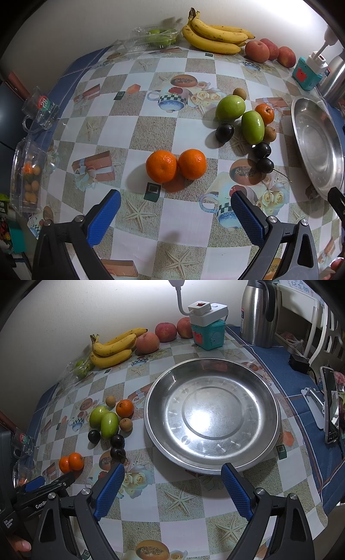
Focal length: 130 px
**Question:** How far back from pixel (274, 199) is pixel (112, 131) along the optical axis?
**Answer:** roughly 64 millimeters

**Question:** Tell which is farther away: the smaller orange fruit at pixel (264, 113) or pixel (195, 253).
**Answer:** the smaller orange fruit at pixel (264, 113)

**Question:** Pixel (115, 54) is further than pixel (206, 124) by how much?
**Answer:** roughly 127 millimeters

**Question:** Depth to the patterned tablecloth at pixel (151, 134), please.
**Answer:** roughly 203 millimeters

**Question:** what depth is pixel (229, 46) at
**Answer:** roughly 246 millimeters

